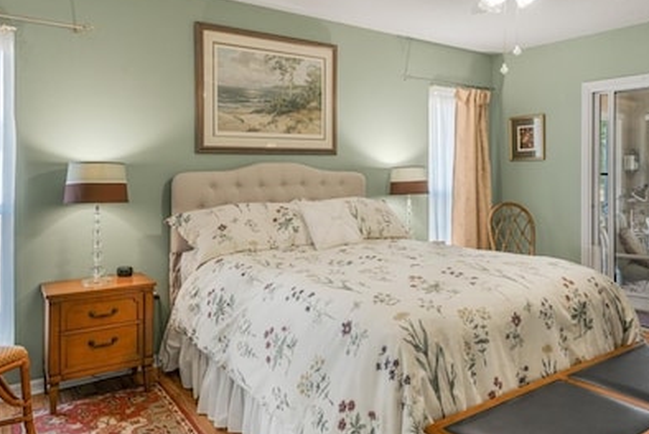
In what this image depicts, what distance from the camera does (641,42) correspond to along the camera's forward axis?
408 centimetres

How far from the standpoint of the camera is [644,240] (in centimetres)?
438

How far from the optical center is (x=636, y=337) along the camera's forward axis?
261 centimetres

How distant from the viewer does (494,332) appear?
204 cm

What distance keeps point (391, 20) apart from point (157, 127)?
2084 mm

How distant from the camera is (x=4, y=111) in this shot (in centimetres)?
298

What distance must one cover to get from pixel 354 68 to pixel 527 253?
101 inches

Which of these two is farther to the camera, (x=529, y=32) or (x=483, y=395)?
(x=529, y=32)

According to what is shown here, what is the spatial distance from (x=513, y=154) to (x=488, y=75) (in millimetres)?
893

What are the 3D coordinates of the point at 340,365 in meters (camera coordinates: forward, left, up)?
(1.92, -0.06, -0.53)

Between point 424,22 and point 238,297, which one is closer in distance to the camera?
point 238,297

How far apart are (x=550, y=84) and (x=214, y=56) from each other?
128 inches

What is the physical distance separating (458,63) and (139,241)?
138 inches

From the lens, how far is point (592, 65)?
4.46 m

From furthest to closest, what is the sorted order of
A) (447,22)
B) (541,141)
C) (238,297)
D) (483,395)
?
(541,141)
(447,22)
(238,297)
(483,395)

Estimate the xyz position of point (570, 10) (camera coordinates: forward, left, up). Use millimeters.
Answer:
(3768, -1922, 1605)

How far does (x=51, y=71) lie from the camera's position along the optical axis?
3.06m

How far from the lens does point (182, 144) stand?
3.56 metres

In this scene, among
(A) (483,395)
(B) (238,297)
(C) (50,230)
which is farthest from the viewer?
(C) (50,230)

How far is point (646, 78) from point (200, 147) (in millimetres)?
3669

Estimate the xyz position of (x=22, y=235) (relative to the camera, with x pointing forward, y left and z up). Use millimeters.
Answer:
(3057, 1747, -93)

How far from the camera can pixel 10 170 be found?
300 centimetres

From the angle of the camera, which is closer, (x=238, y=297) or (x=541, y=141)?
(x=238, y=297)
